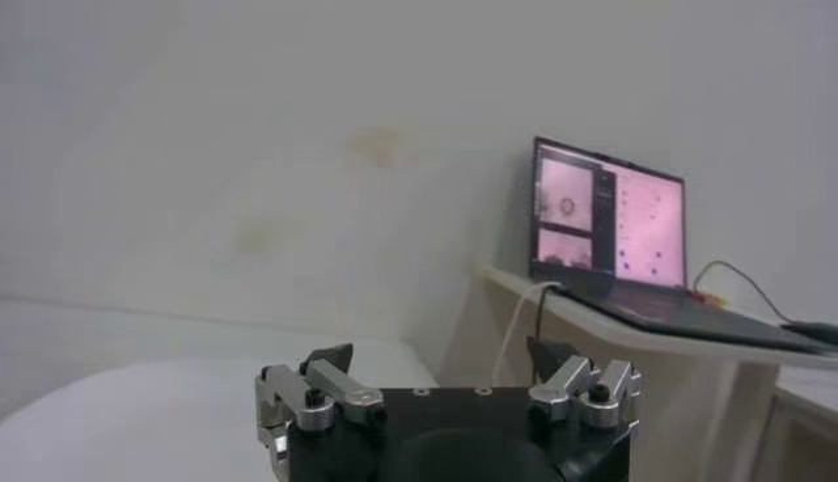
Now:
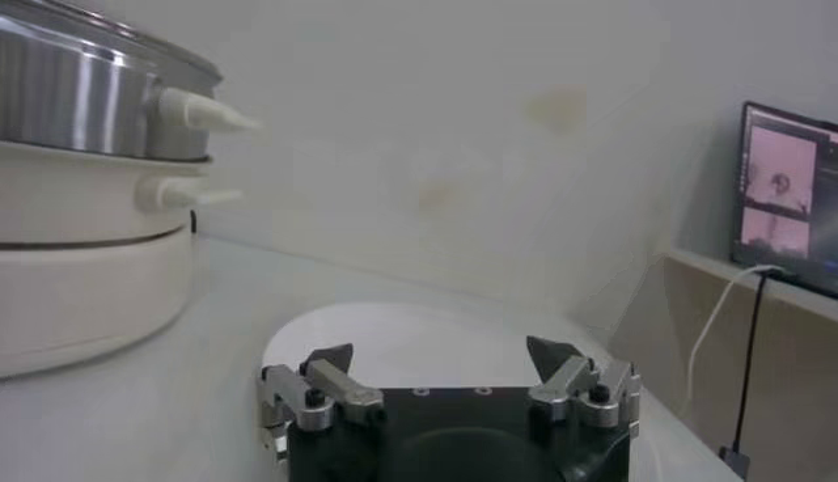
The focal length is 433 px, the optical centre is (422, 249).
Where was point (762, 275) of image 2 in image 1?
[544, 291]
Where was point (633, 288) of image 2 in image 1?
[460, 308]
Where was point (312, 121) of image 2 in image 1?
[109, 164]
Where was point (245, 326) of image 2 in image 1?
out of view
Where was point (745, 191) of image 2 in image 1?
[539, 215]
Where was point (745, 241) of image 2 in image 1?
[541, 259]
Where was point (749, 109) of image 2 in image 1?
[539, 143]
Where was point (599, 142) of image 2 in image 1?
[415, 175]
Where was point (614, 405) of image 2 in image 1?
on the gripper
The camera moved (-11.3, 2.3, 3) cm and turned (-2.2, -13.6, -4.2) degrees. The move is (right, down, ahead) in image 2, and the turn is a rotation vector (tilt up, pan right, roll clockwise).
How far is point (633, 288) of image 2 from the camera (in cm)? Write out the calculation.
Match in image 1: (460, 308)
Lens distortion: small
Without the rotation = (460, 308) rotated by (2.2, 13.6, 4.2) degrees = (563, 300)
Disparity in x = 563 − 633 = -70 px
Pixels from centre = 563 − 422 = 141 px
Depth = (focal length × move right − pixels from centre × move ahead) / disparity = (433 × (-11.3) − 141 × 3) / (-70) = (-4892.9 − 423) / (-70) = -5315.9 / (-70) = 75.9 cm
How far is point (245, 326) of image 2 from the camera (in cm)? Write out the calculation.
Match in image 1: out of view, so can't triangulate
Depth ≈ 41.7 cm
